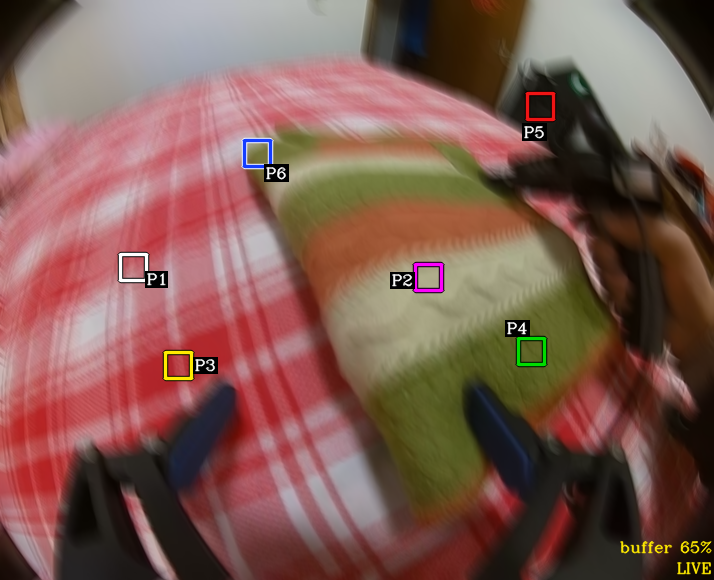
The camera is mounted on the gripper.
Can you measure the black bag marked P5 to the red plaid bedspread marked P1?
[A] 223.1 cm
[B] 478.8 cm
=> A
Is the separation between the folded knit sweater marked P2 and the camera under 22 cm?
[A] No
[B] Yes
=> B
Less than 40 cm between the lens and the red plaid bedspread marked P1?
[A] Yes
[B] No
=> A
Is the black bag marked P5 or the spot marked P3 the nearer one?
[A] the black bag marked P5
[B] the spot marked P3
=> B
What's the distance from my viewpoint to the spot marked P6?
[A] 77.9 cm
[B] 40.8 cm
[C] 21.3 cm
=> C
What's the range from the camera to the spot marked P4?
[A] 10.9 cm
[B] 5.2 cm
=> A
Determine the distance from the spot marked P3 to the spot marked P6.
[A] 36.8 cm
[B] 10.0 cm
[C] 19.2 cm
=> C
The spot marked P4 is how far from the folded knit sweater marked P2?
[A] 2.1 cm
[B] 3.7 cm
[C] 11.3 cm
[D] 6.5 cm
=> D
